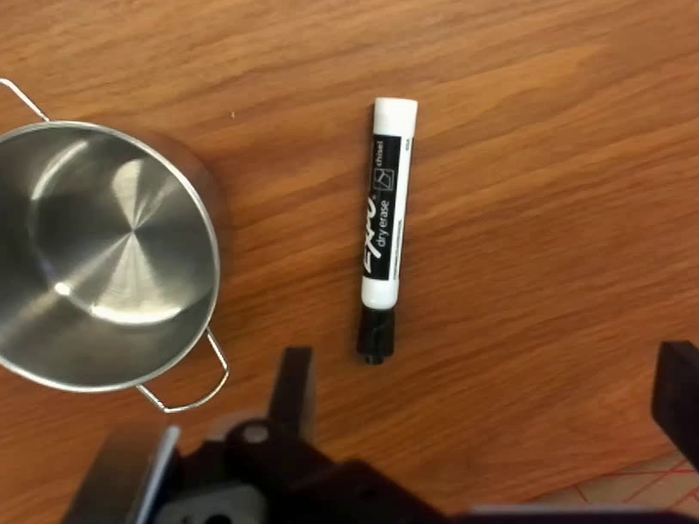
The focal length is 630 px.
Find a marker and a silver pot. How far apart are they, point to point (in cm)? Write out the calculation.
Marker: at (387, 216), depth ≈ 28.0 cm
Silver pot: at (78, 259), depth ≈ 28.5 cm
Offset in the image plane ≈ 14.0 cm
Depth offset = 28.5 − 28.0 = 0.5 cm
Distance = √(offset in the image plane² + depth offset²) = √(14.0² + 0.5²) = 14.0 cm
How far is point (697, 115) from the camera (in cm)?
29.7
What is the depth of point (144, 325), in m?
0.291
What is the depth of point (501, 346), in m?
0.317
